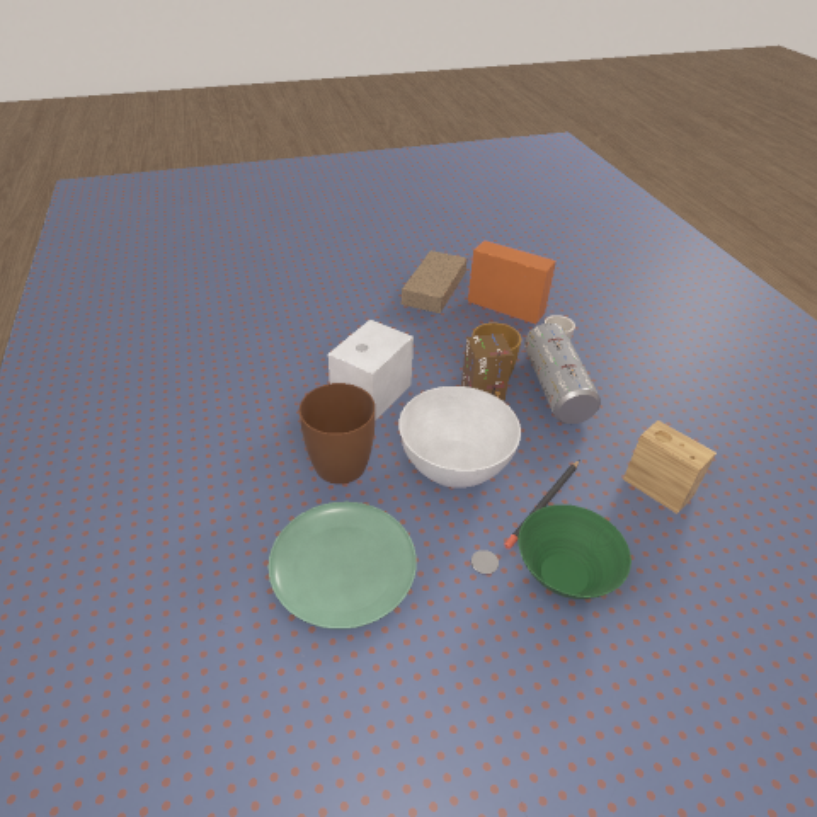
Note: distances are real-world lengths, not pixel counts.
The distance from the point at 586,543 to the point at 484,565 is 9.6 cm.
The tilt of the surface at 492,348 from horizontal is 2 deg.
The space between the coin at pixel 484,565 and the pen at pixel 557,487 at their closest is 1.4 cm.
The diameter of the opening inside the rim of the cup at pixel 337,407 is 7.2 cm.
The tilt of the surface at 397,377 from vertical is 0 deg.
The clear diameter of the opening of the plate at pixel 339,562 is 13.1 cm.
